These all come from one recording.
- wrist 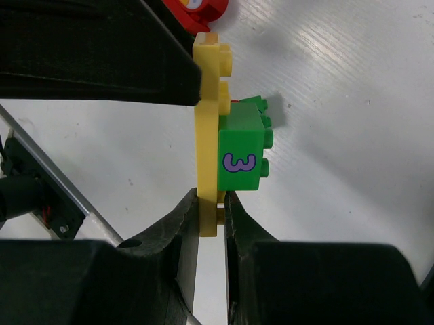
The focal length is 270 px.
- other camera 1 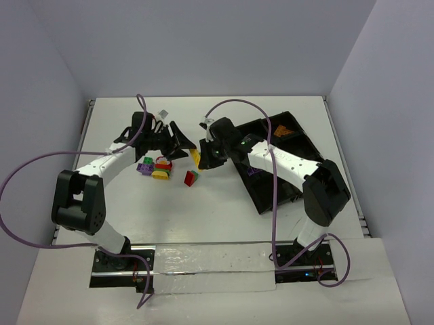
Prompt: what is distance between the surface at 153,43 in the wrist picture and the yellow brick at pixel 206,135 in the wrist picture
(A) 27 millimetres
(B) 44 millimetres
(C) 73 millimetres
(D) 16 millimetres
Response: B

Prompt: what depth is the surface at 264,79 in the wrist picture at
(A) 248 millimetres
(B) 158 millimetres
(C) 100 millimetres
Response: A

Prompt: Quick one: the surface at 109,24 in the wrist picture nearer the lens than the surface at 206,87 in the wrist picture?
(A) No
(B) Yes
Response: B

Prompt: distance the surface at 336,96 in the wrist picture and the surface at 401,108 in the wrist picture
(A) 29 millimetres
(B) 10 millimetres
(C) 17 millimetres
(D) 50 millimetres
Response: D

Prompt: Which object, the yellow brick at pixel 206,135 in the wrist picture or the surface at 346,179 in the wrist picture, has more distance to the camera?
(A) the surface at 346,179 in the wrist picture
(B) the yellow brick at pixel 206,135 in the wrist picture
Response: A

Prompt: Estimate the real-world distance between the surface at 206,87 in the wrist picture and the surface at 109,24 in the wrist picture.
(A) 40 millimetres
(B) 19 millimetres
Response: A

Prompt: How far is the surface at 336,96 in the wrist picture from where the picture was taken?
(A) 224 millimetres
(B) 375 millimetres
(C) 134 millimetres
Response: A

